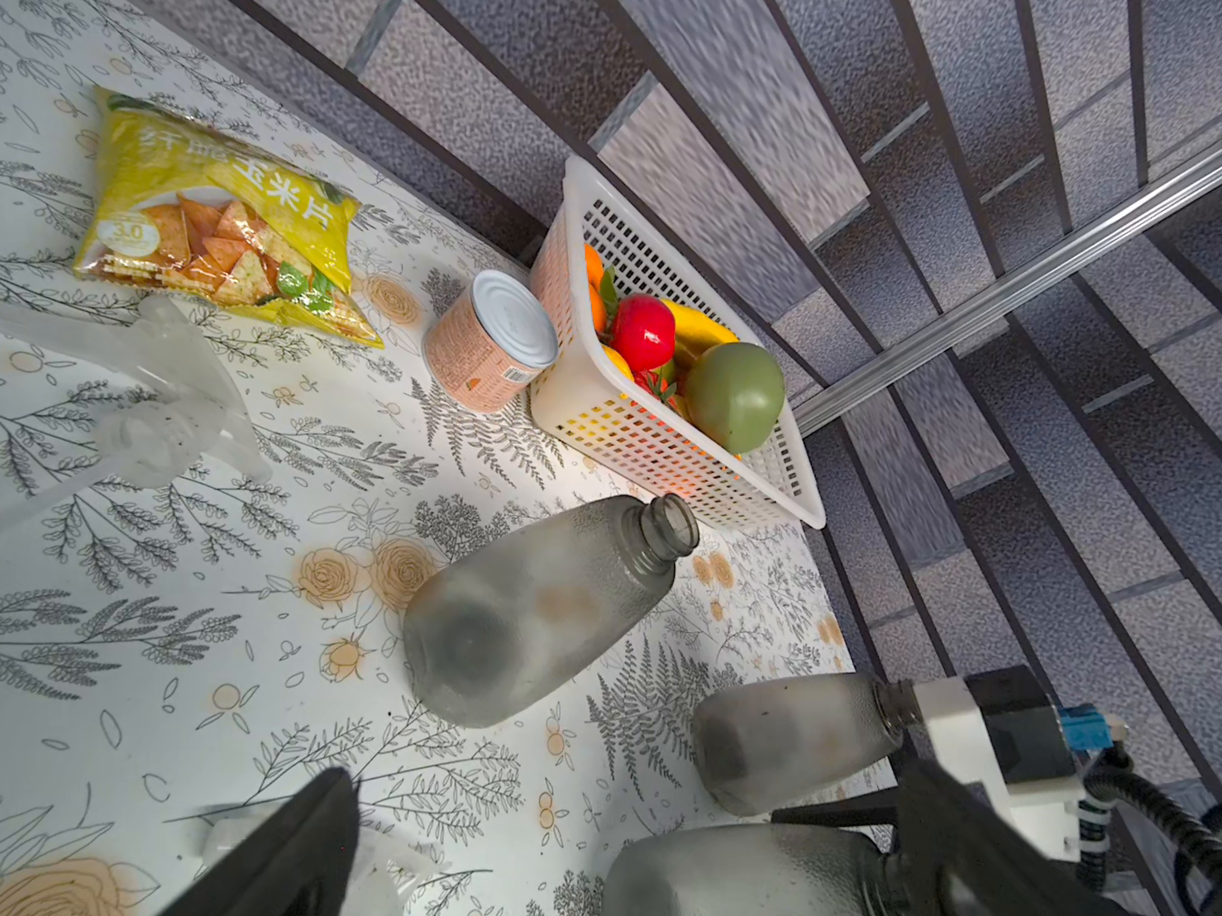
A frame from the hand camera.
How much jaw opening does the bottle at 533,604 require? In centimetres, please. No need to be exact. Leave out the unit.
7

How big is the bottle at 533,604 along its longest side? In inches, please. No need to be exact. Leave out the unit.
6

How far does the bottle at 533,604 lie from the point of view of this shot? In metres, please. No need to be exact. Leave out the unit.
0.24

